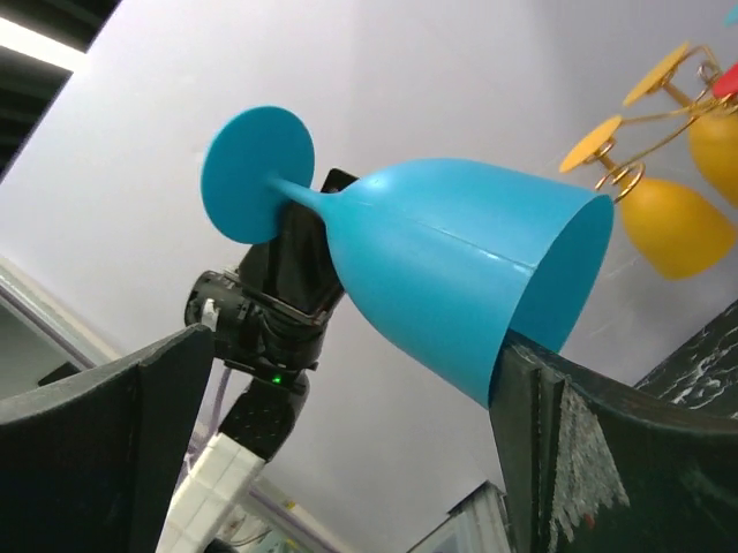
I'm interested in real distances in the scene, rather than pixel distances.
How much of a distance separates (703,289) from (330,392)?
0.589 m

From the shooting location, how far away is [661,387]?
2.047ft

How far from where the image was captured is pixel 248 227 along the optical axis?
24.6 cm

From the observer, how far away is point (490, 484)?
762 millimetres

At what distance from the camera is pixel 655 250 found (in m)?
0.460

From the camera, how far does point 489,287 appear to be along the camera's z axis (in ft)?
0.413

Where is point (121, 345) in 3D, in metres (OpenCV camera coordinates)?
(-0.426, 0.110, 0.773)

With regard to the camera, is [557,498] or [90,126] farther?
[90,126]

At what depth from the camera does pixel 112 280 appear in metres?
0.747

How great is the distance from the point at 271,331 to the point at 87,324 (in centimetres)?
57.3

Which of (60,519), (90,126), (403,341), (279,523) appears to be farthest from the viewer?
(279,523)

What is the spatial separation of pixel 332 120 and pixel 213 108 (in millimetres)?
179

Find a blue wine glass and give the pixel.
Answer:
(461,278)

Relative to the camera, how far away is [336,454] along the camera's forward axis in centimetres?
78.4

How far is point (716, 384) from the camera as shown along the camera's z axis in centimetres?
55.7

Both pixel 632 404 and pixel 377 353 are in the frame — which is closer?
pixel 632 404

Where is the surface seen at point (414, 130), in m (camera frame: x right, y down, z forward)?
(0.064, -0.215, 0.650)
